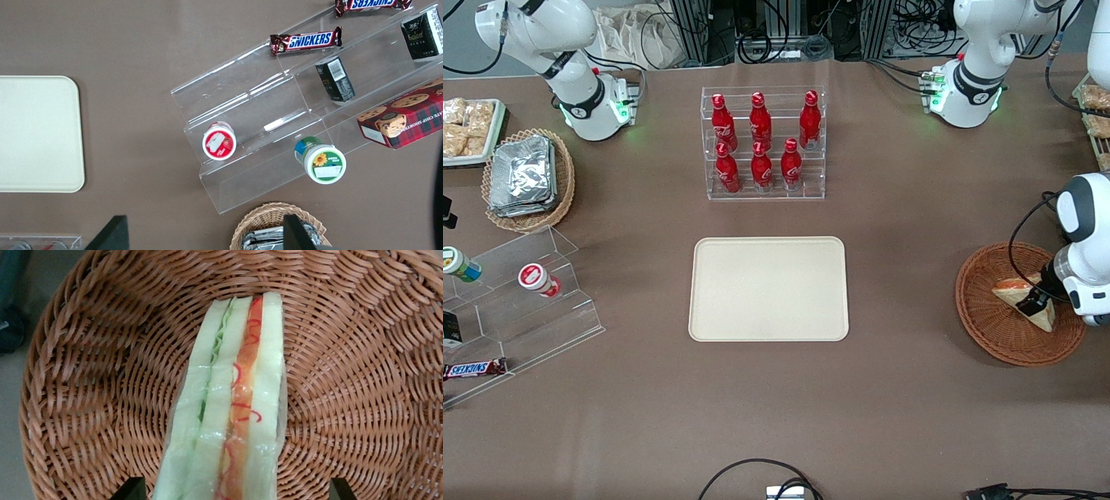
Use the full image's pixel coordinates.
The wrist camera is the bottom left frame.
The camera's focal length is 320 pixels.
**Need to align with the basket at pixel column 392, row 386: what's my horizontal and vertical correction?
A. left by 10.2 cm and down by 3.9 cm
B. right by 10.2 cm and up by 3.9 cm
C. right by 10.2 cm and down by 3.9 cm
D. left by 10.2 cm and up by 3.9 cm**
B

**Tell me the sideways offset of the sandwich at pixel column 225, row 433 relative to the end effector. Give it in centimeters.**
Left by 0.5 cm.

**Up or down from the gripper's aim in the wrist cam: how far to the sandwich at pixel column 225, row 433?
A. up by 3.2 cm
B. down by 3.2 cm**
A

